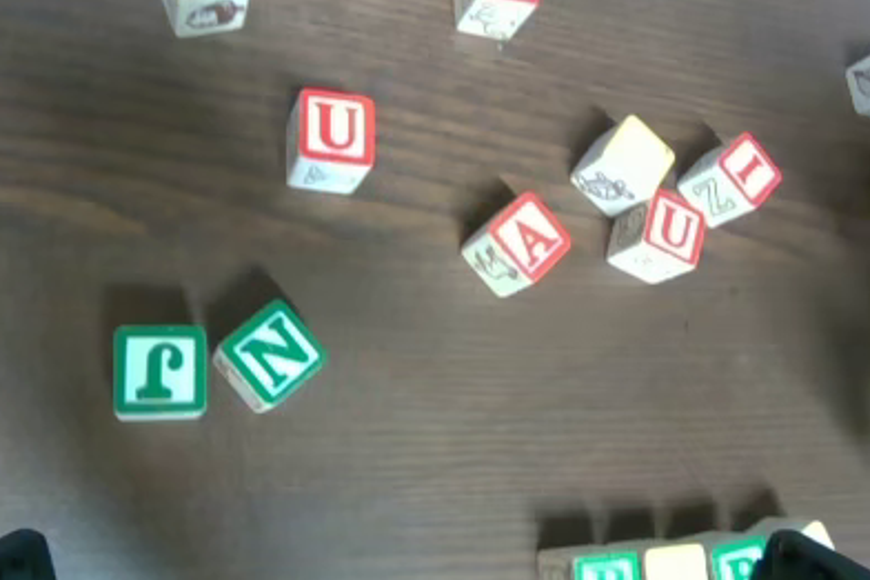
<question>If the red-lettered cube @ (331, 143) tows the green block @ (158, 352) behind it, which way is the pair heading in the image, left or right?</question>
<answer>Right</answer>
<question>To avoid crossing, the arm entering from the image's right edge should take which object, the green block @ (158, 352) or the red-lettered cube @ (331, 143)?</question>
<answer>The red-lettered cube</answer>
